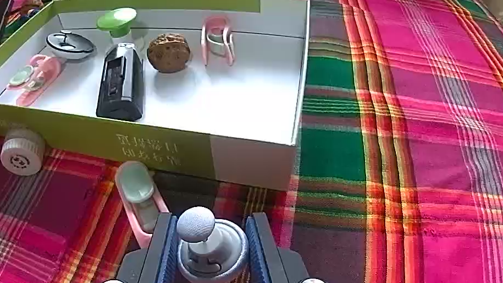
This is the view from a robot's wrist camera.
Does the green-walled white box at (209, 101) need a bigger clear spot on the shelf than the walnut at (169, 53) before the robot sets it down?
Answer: Yes.
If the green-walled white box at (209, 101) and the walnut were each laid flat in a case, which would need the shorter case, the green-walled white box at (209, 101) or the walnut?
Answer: The walnut.
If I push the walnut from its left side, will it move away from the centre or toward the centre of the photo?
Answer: Toward the centre.
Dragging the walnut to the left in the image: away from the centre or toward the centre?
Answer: Away from the centre.
